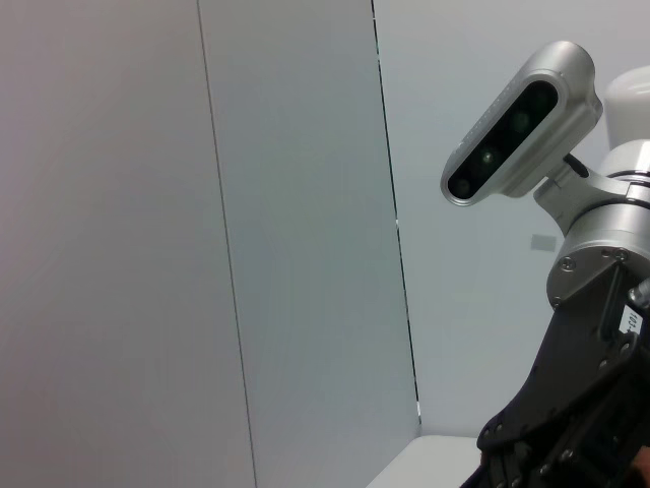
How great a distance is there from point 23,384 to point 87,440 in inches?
2.49

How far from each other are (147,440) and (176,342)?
75mm

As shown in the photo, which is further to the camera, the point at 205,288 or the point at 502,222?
the point at 502,222

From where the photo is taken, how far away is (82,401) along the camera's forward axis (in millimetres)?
408

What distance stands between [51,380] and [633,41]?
0.72 metres

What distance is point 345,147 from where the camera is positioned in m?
0.77

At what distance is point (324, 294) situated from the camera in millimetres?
699

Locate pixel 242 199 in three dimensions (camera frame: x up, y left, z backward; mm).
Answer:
(44, 71, -575)

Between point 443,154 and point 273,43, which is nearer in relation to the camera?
point 273,43

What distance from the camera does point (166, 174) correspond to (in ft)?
1.61

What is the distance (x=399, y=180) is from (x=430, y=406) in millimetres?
330

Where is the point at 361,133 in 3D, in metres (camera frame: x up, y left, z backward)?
(0.149, -0.056, -0.813)

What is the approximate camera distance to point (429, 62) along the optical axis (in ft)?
2.75

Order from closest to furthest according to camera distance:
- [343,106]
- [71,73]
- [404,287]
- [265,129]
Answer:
[71,73], [265,129], [343,106], [404,287]

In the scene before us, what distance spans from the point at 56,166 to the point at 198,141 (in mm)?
146

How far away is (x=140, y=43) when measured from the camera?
1.564 ft

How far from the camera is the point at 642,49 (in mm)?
732

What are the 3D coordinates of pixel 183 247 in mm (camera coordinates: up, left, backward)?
(-1, 109, -501)

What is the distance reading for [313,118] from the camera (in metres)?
0.70

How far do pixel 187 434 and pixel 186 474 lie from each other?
30 millimetres

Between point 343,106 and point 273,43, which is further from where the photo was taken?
point 343,106

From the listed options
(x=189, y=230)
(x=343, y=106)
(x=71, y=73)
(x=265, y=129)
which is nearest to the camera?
(x=71, y=73)

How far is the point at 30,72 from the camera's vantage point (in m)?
0.39
